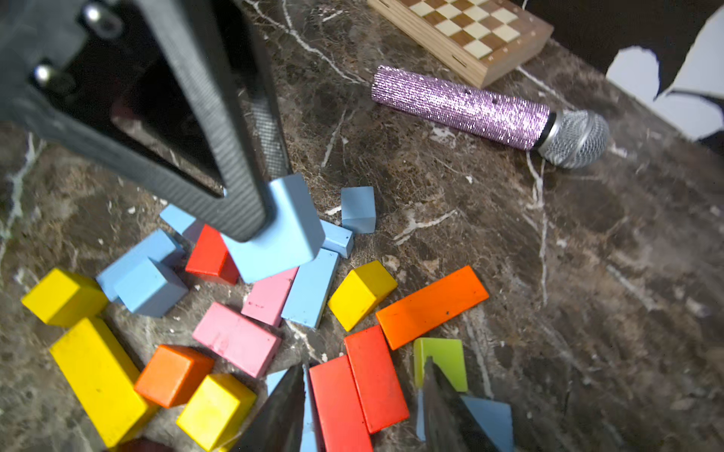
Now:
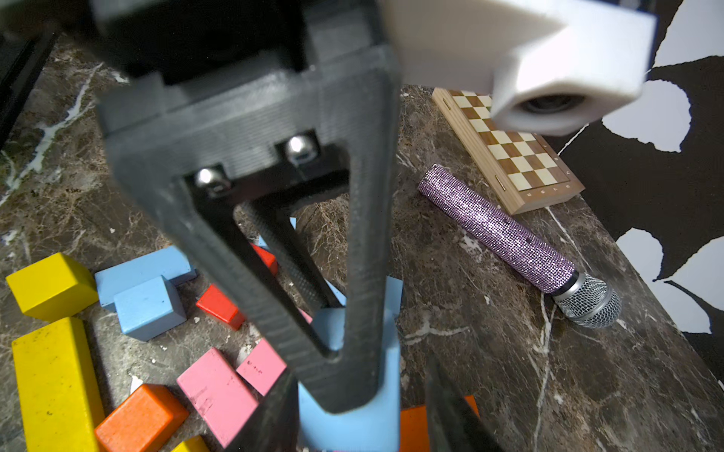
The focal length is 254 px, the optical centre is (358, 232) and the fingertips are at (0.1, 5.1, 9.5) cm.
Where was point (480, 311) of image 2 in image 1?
[464, 191]
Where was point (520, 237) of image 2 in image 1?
[485, 102]
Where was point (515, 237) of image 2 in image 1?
[480, 104]
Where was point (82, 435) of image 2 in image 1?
[131, 398]
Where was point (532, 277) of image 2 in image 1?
[508, 137]
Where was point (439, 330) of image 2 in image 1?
[426, 222]
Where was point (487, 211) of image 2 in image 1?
[446, 90]
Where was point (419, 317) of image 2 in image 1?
[403, 217]
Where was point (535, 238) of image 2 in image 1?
[501, 97]
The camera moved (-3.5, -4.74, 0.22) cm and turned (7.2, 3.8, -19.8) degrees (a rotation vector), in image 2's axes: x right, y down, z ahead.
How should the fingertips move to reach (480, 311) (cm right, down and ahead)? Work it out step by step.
In image 1: (464, 191)
Lens distortion: small, but non-square pixels can throw off triangulation
Depth: about 26.7 cm
Right of the camera: about 12.8 cm
Down from the camera: about 7.8 cm
From the fingertips = (right, down, depth) - fingertips = (12.8, 7.8, 26.7) - (0.1, 5.1, 9.5) = (12.7, 2.7, 17.2) cm
Between the fingers? no
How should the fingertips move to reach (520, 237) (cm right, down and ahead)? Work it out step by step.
In image 1: (485, 102)
Lens distortion: small, but non-square pixels can throw off triangulation
Depth: about 27.6 cm
Right of the camera = (x - centre x) * depth / focal length = (520 - 358) * 27.6 / 254 = 17.6 cm
Down from the camera = (y - centre y) * depth / focal length = (237 - 232) * 27.6 / 254 = 0.5 cm
From the fingertips = (right, down, depth) - fingertips = (17.6, 0.5, 27.6) - (0.1, 5.1, 9.5) = (17.5, -4.6, 18.1) cm
Between the fingers? no
